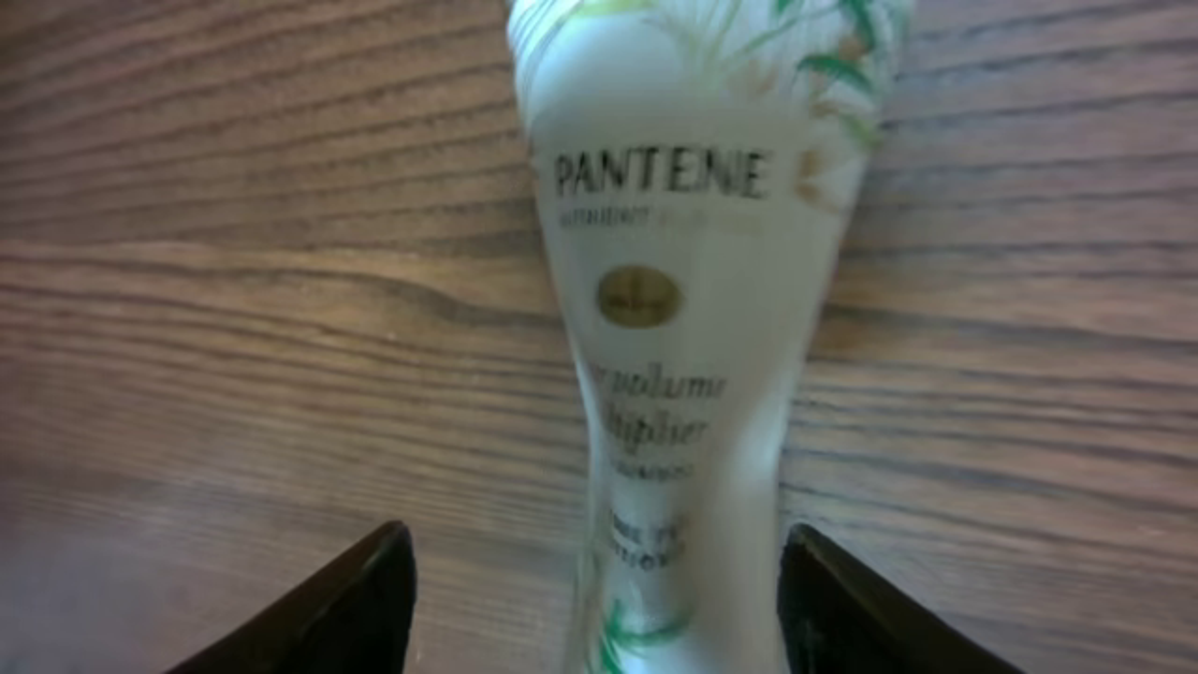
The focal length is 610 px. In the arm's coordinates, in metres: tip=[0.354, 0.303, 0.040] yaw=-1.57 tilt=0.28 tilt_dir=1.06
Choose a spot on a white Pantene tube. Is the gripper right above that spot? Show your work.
White Pantene tube: at (701, 100)
Where the gripper would land: (602, 531)
Gap right in the picture ≈ 0.012 m
Gap up in the picture ≈ 0.067 m
Picture right, in the arm's axes = (cos(yaw), sin(yaw)) = (cos(-1.57), sin(-1.57)) = (0.001, -1.000)
Picture up, in the arm's axes = (-sin(yaw), cos(yaw)) = (1.000, 0.001)
Move = gap right × picture right + gap up × picture up = 0.012 × (0.001, -1.000) + 0.067 × (1.000, 0.001) = (0.067, -0.012) m
New position = tip + move = (0.354, 0.303) + (0.067, -0.012) = (0.421, 0.291) m
Distance to move = √(0.067² + (-0.012)²) = 0.068 m
Lined up (within 0.02 m)? 0.068 ≥ 0.02, so no
